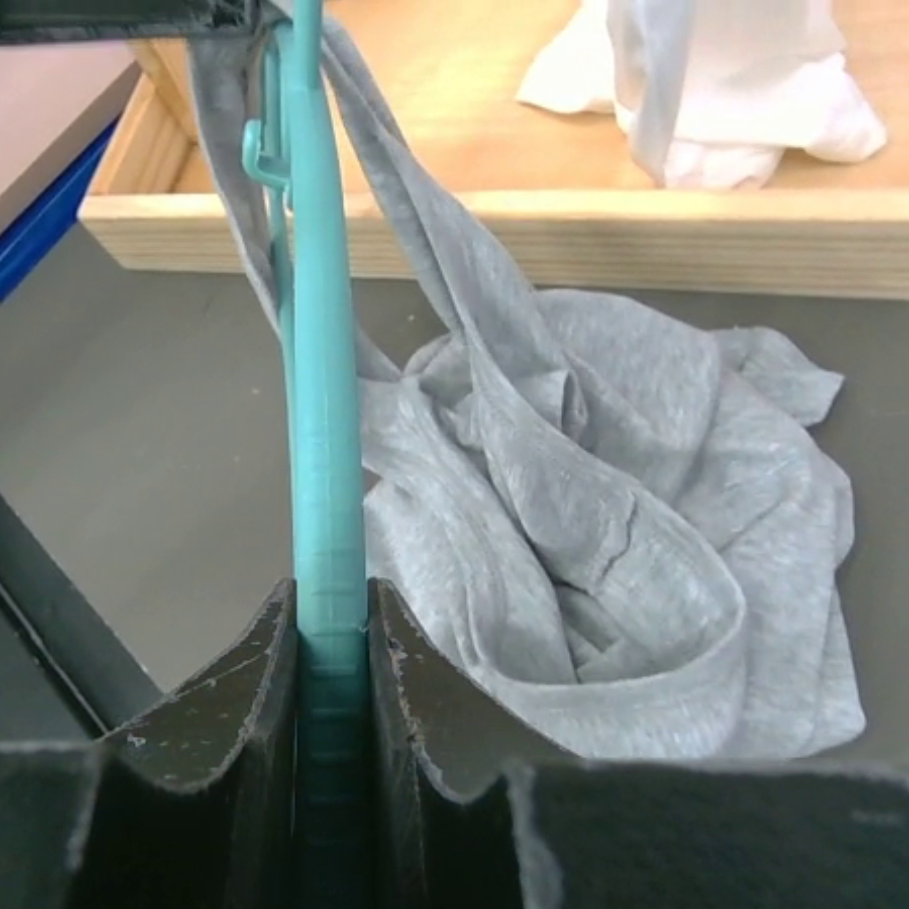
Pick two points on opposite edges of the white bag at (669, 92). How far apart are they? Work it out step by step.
Actual size ≈ 16.5 cm
Opposite edges: (520, 92), (859, 92)
Apparent size = 859 - 520 = 339 px
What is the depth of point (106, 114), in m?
0.536
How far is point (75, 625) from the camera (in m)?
0.421
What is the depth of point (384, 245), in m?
0.405
